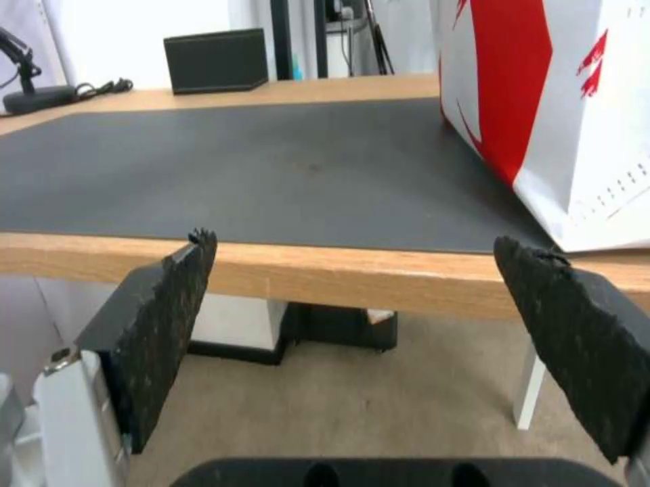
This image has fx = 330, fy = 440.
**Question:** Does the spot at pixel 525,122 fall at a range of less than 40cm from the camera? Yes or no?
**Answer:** Yes

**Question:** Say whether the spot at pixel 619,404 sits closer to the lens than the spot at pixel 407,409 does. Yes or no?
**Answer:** Yes

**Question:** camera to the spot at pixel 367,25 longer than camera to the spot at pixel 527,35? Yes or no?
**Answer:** Yes

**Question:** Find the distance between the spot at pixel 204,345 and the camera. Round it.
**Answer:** 135cm

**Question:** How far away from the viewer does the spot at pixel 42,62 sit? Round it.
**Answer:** 91cm

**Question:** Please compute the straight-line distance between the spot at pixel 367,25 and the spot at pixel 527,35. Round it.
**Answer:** 271cm

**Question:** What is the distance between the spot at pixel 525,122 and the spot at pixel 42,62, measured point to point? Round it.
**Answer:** 121cm

